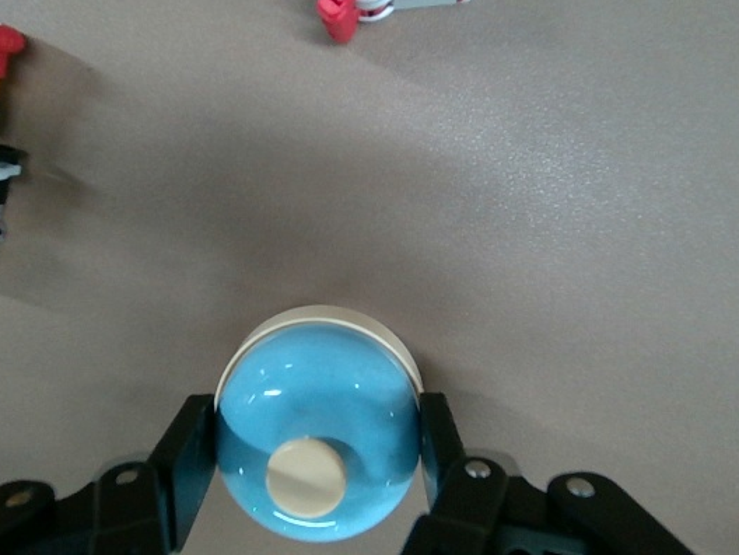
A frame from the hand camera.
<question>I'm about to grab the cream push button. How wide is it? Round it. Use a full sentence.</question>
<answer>The cream push button is approximately 2cm in width.</answer>
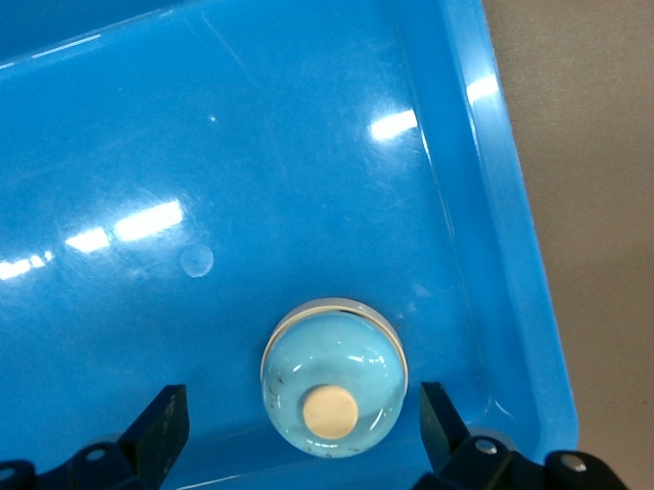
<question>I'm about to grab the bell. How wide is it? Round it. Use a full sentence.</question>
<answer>The bell is approximately 6cm in width.</answer>
